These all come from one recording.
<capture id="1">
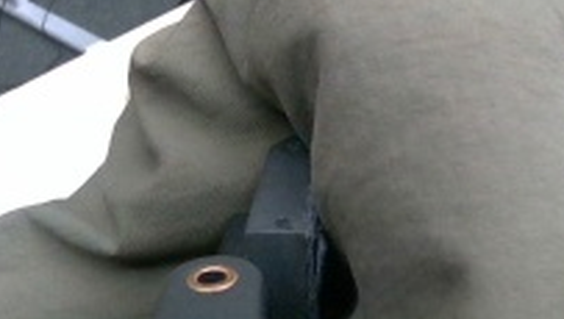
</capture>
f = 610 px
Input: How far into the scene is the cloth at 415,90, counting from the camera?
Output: around 7.1 cm
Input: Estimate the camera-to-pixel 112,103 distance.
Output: around 46.0 cm
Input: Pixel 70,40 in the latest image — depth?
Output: around 164.6 cm
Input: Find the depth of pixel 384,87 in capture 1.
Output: around 7.3 cm
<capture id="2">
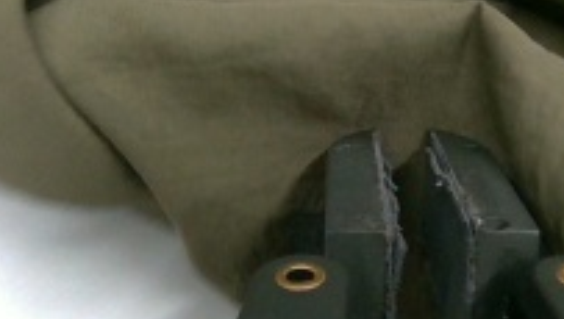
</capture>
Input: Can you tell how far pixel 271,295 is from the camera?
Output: around 6.9 cm
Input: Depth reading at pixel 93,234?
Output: around 13.3 cm
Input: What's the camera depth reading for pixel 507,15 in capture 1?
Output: around 7.5 cm
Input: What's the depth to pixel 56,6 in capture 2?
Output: around 12.5 cm
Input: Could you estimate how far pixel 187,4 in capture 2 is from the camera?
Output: around 10.8 cm
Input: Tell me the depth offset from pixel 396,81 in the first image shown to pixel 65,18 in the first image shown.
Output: around 170.7 cm
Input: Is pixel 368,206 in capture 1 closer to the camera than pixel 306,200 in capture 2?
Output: yep
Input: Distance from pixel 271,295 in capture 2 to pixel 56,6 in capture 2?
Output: around 8.4 cm
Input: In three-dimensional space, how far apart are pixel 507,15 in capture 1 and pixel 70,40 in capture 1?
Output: around 170.0 cm
